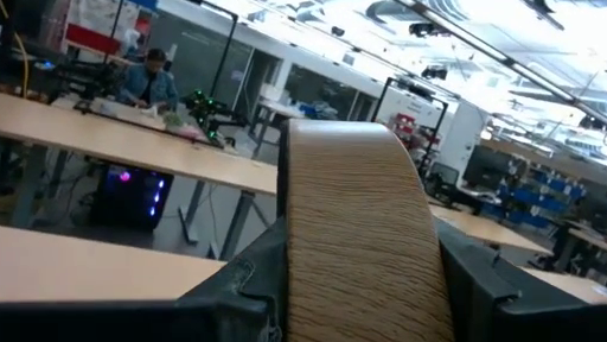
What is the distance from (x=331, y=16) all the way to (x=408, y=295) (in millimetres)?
5628

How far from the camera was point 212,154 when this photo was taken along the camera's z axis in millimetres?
2764

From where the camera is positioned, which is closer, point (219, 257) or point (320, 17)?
point (219, 257)

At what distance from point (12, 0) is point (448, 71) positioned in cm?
468.7

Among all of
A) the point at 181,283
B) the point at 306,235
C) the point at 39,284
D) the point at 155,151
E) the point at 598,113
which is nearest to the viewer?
the point at 306,235

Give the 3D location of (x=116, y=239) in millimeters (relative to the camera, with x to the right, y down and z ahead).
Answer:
(-1360, 496, 2893)

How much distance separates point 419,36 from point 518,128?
180.9 centimetres

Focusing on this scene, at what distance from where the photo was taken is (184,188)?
11.605ft

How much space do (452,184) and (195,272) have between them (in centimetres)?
356.5

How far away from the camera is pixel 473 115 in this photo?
485.5 cm

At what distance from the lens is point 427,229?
0.295 ft

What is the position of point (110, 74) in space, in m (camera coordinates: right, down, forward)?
(-1.487, -0.750, 3.028)

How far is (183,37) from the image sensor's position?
487.6 centimetres

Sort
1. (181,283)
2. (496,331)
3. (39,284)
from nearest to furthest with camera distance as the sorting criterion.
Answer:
(496,331) → (39,284) → (181,283)

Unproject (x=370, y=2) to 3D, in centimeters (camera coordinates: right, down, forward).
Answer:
(89.8, -224.6, 502.0)

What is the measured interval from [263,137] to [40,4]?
2.915 m

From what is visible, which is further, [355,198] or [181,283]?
[181,283]

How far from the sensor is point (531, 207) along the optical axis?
4.217 meters

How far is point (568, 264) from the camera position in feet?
12.342

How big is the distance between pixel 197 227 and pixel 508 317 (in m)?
3.524

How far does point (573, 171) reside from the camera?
4507mm

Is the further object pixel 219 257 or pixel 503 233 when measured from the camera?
pixel 503 233

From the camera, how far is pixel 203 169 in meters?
2.357
